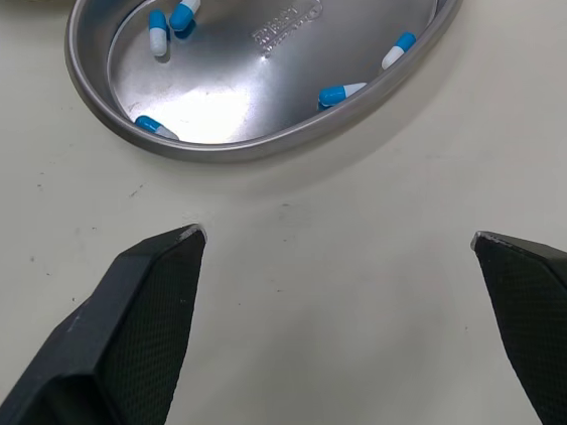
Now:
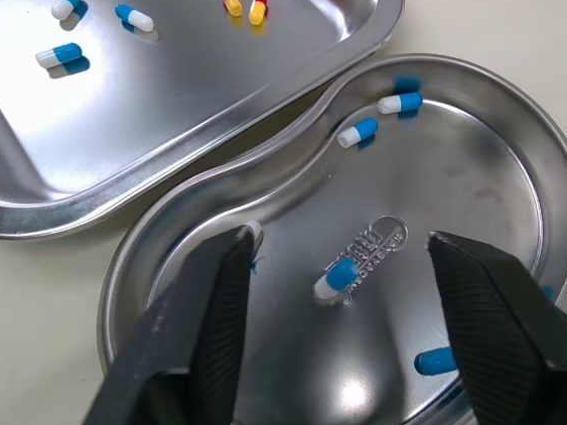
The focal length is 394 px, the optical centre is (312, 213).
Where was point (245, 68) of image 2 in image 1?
out of view
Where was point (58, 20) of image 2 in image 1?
out of view
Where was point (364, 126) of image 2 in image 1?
out of view
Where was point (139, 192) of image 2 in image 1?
out of view
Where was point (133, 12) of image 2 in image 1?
out of view
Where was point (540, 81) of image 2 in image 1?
out of view
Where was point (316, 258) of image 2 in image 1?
[245, 26]
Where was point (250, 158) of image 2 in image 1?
out of view
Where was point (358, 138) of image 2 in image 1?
out of view
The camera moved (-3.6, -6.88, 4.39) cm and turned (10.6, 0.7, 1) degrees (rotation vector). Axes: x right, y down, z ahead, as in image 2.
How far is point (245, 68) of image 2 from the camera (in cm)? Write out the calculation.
Match in image 1: out of view, so can't triangulate
Depth by eye ≈ 19.2 cm
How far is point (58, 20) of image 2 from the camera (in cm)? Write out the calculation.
Match in image 1: out of view, so can't triangulate
Depth by eye ≈ 20.4 cm
